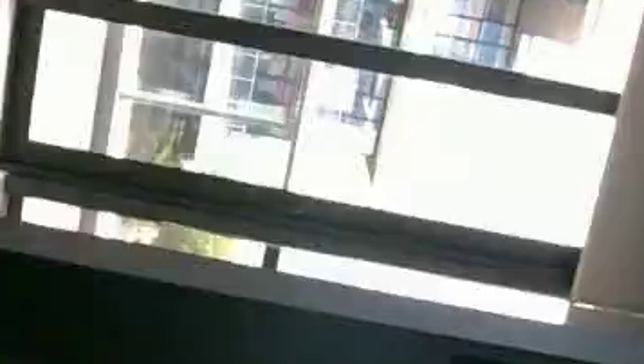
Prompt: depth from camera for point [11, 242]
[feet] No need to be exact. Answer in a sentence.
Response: Judging by eye, point [11, 242] is 1 ft from the camera.

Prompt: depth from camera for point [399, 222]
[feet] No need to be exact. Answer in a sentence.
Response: The camera depth at point [399, 222] is 7 ft.

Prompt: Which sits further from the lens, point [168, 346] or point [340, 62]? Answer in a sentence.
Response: Between point [340, 62] and point [168, 346], the one lying at greater depth is point [340, 62].

